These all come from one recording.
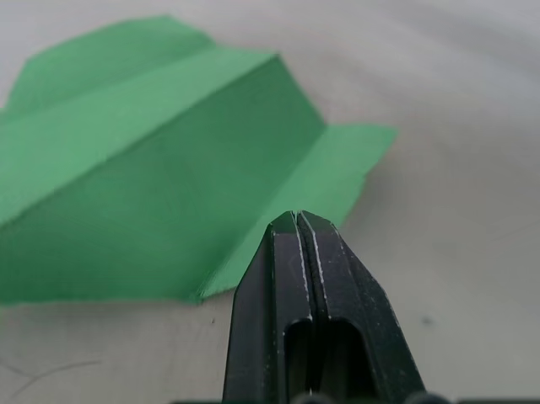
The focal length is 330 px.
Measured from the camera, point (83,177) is 3.3 inches away.
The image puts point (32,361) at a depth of 3.3 inches.
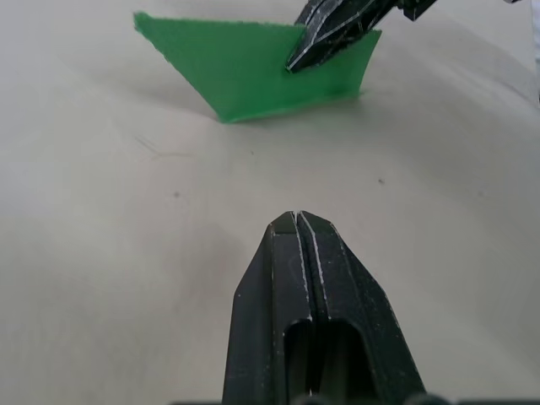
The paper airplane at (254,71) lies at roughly 6.7 inches from the camera.
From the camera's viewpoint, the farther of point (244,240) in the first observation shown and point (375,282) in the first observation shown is point (244,240) in the first observation shown.
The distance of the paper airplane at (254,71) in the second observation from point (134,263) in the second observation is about 4.3 inches.
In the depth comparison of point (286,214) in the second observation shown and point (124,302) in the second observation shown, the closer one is point (286,214) in the second observation shown.
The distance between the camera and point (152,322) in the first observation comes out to 3.6 inches.
